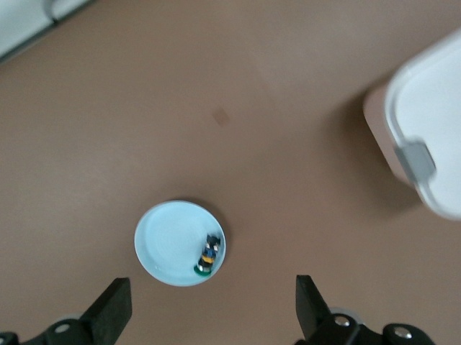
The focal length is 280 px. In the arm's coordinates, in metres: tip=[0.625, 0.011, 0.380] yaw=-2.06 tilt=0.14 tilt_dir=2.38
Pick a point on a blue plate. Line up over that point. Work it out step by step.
Blue plate: pixel (166, 241)
Spot straight below the gripper: (235, 162)
Error right in the picture ≈ -0.146 m
Error up in the picture ≈ -0.163 m
Picture right, in the arm's axes = (cos(yaw), sin(yaw)) = (cos(-2.06), sin(-2.06)) = (-0.470, -0.883)
Picture up, in the arm's axes = (-sin(yaw), cos(yaw)) = (0.883, -0.470)
Move = error right × picture right + error up × picture up = -0.146 × (-0.470, -0.883) + (-0.163) × (0.883, -0.470) = (-0.075, 0.206) m
Goal = tip + move = (0.625, 0.011) + (-0.075, 0.206) = (0.550, 0.217) m
Length of the move = √((-0.075)² + 0.206²) = 0.219 m
Already lined up (within 0.02 m)? 0.219 ≥ 0.02, so no
